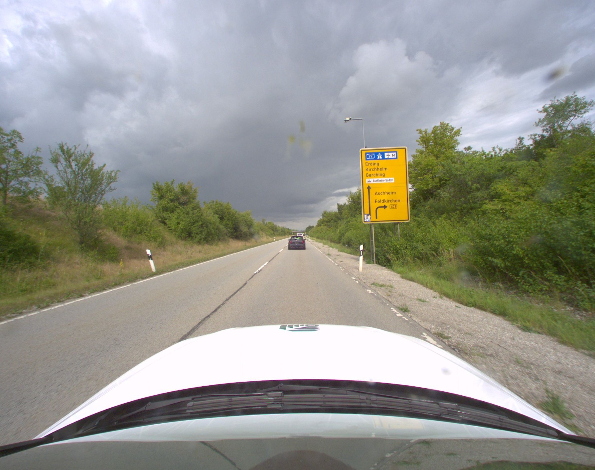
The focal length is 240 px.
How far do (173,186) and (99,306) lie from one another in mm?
21112

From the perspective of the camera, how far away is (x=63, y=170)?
10722 millimetres

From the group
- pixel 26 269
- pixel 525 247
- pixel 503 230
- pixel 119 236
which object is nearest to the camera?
pixel 525 247

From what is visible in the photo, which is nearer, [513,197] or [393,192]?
[513,197]

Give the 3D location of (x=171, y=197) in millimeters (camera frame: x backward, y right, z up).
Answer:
(-23523, -12340, 3649)

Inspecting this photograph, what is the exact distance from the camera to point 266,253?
19196 millimetres

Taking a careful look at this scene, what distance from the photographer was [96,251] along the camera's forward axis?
11847mm

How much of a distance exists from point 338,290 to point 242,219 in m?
36.8

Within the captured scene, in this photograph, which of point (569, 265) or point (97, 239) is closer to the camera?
point (569, 265)

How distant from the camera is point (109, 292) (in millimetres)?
6535

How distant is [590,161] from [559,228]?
2.38 meters

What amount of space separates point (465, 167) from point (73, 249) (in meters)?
18.9

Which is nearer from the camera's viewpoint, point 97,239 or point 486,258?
point 486,258

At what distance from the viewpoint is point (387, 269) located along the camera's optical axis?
38.4ft

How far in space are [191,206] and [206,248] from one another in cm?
469

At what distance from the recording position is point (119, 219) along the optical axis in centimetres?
1565

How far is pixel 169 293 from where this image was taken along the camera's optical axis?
20.6 ft

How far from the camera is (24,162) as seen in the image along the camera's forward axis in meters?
10.9

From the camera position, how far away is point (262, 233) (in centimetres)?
7244

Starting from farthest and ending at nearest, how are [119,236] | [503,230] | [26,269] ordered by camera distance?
1. [119,236]
2. [26,269]
3. [503,230]

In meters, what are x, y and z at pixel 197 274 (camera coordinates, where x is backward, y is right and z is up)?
(-9.45, -3.93, -1.52)

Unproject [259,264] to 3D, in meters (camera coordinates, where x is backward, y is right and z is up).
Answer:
(-12.33, -1.98, -1.50)

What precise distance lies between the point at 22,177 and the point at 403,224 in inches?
775
